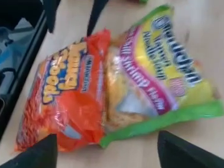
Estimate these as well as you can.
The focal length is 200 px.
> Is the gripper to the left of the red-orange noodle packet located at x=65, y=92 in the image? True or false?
False
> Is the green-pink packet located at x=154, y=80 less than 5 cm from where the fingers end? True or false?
False
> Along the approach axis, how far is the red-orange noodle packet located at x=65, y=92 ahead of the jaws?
10.9 cm
